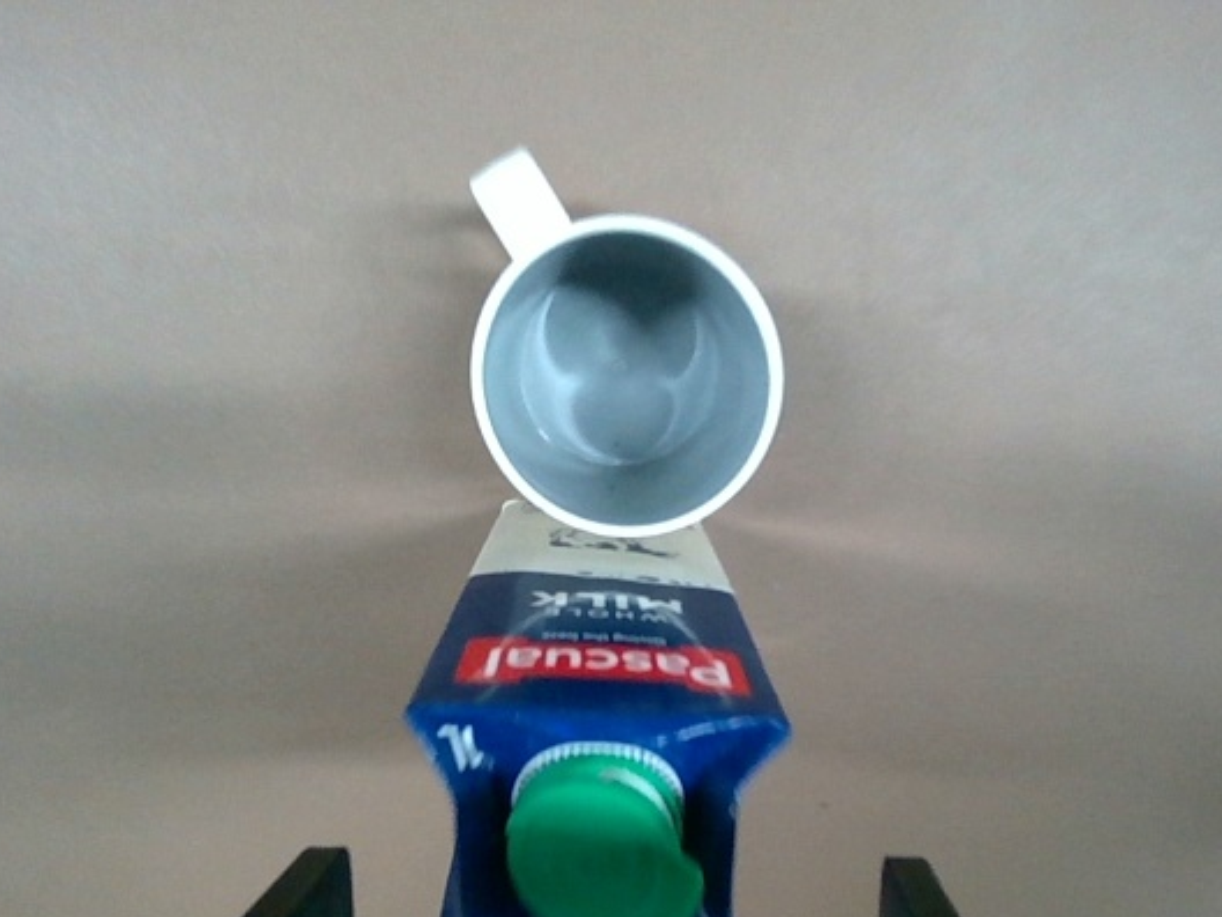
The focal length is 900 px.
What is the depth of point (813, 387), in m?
0.336
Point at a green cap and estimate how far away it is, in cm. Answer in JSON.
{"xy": [598, 851], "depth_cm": 15.5}
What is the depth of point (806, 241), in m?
0.323
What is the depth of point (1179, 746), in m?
0.389
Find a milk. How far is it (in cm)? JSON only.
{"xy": [598, 672], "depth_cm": 17.7}
